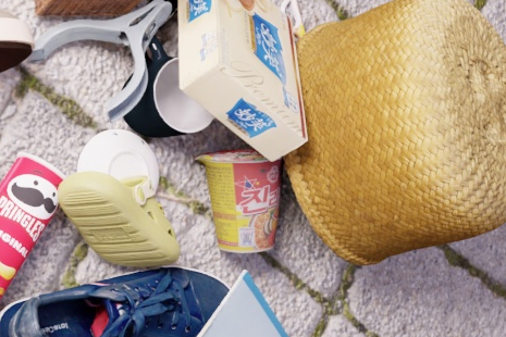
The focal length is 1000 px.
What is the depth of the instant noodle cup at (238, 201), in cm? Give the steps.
Edges: (238, 149), (238, 253)
True size parallel to the image plane ≈ 12.2 cm
Apparent size = 253 - 149 = 104 px
Depth = focal length × true size / apparent size = 1000 × 12.2 / 104 = 117.3 cm
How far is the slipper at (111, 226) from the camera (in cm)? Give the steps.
Edges: (84, 172), (156, 267)
True size parallel to the image plane ≈ 12.9 cm
Apparent size = √((156 - 84)² + (267 - 172)²) = 119 px
Depth = focal length × true size / apparent size = 1000 × 12.9 / 119 = 108.4 cm
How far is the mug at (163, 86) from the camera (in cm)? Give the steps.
Edges: (151, 39), (206, 128)
True size parallel to the image plane ≈ 11.7 cm
Apparent size = √((206 - 151)² + (128 - 39)²) = 105 px
Depth = focal length × true size / apparent size = 1000 × 11.7 / 105 = 111.4 cm
